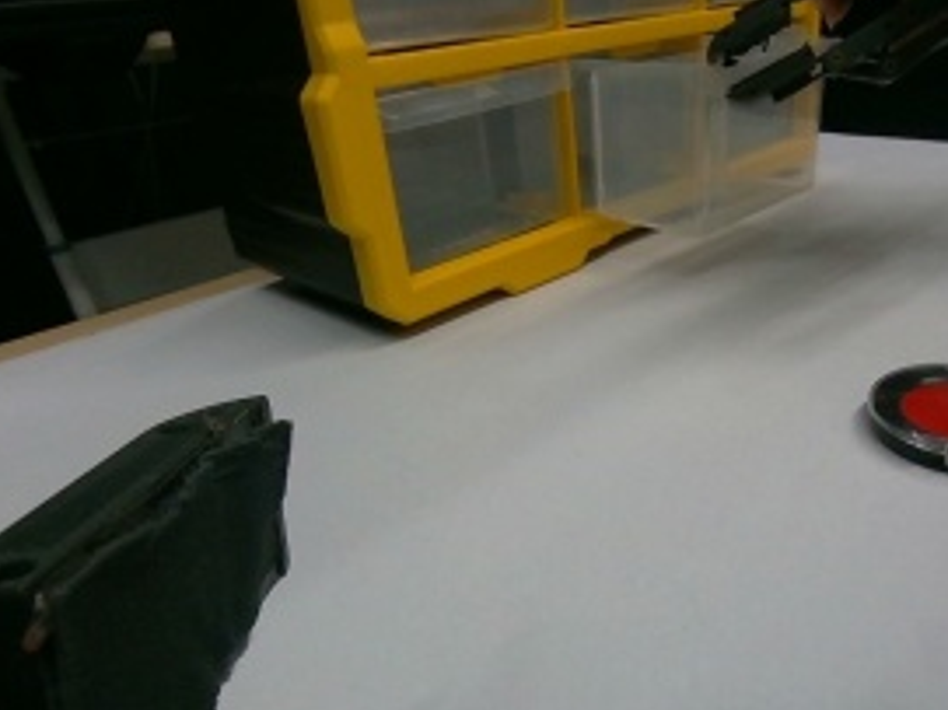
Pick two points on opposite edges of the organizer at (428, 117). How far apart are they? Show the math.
Physical span ≈ 31.1 cm
Opposite edges: (218, 153), (813, 153)
Apparent span = 813 - 218 = 595 px
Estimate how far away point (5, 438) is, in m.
0.291
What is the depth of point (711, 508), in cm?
22.4
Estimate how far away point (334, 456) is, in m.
0.265
